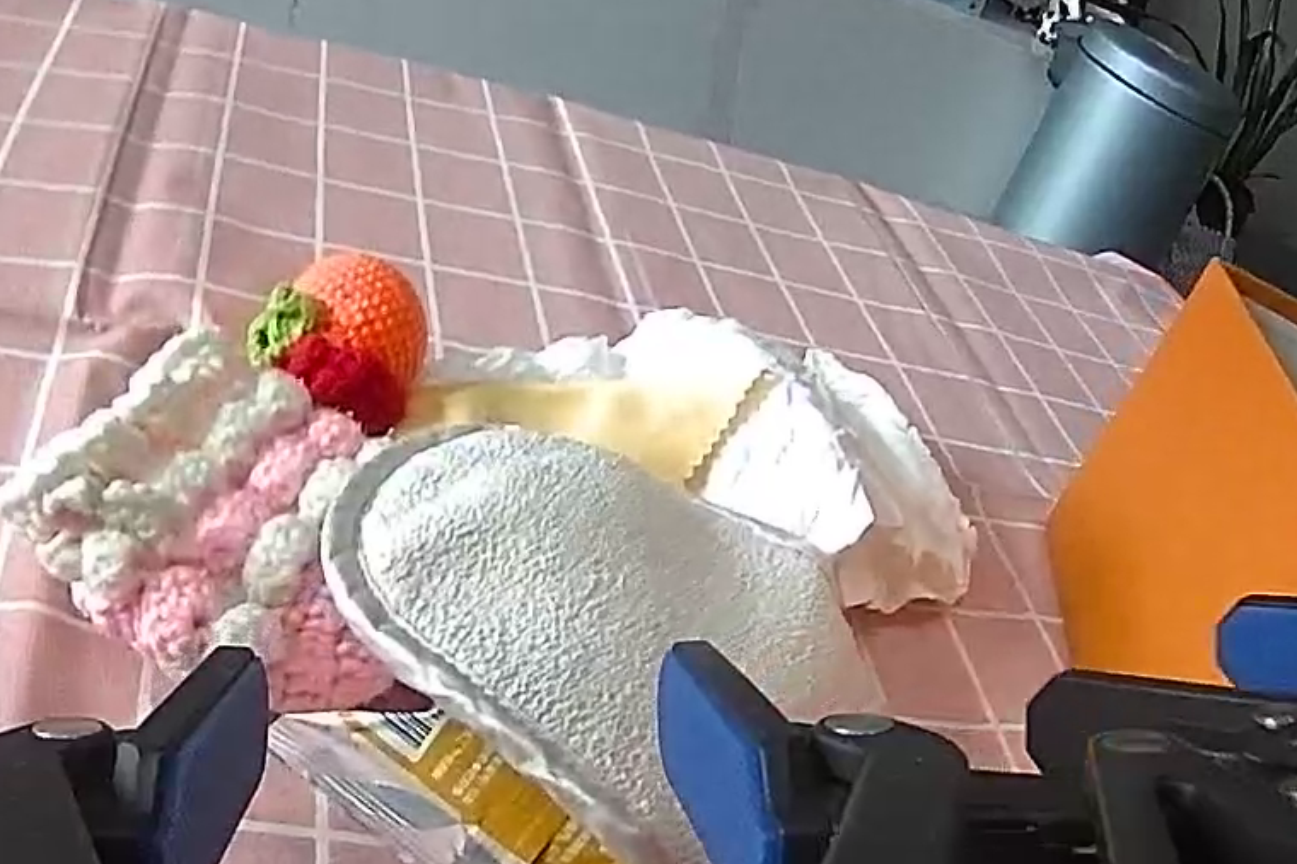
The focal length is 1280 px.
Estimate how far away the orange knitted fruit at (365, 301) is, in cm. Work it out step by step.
Physical size ~ 3.8 cm
Edges: (313, 263), (426, 346)
Size in the image = sqrt((426 - 313)**2 + (346 - 263)**2) = 140 px
Depth = focal length * physical size / size in the image = 1280 * 3.8 / 140 = 34.7 cm
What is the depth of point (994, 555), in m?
0.404
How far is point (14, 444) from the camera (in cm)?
31.5
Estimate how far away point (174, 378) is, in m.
0.295
